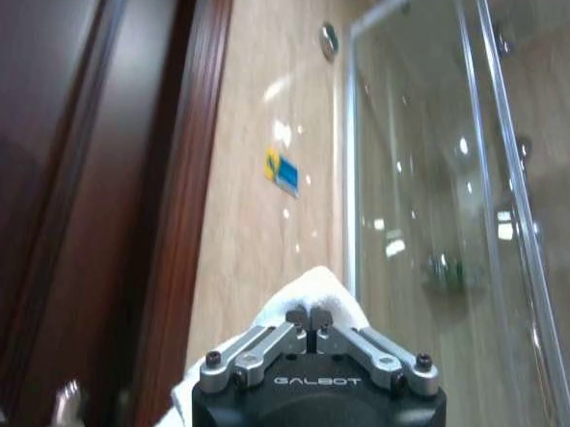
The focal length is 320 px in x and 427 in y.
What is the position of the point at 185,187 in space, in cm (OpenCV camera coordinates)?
(-18.6, -3.7, 59.3)

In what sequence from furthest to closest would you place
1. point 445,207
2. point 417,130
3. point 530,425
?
point 417,130 > point 445,207 > point 530,425

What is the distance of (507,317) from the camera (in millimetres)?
670

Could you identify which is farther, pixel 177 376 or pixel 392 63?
pixel 392 63

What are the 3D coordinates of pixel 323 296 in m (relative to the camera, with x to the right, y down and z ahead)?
(0.023, 0.037, 0.185)

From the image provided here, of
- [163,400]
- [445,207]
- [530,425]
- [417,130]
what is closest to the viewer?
[163,400]

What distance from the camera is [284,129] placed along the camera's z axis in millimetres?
826

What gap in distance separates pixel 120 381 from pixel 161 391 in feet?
0.275

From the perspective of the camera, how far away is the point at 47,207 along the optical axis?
1.740ft

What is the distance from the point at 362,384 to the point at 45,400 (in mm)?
547

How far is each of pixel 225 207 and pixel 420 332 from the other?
540 mm

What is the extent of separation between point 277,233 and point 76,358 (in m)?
0.414

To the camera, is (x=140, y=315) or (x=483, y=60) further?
(x=483, y=60)

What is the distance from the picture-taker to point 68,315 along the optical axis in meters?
0.512

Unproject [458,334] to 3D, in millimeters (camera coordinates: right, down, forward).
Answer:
(411, 215, 726)

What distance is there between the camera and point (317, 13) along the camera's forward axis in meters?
1.077

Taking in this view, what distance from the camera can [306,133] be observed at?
89.3 cm

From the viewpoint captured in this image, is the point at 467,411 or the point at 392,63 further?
the point at 392,63

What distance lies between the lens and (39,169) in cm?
53.7

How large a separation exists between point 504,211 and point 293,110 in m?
0.562

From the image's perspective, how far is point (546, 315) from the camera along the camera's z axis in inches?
25.59

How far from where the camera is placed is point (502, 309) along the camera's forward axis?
67.9cm

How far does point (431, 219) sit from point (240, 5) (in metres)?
0.660
